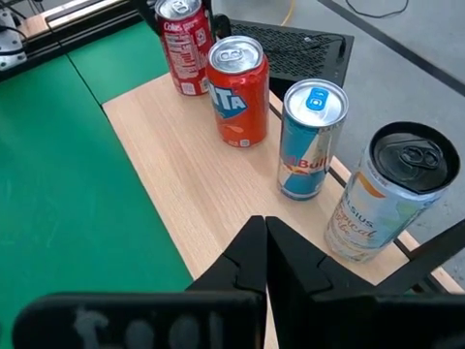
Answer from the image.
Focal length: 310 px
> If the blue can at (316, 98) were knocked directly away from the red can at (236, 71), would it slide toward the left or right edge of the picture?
right
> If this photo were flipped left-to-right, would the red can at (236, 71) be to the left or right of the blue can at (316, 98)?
right
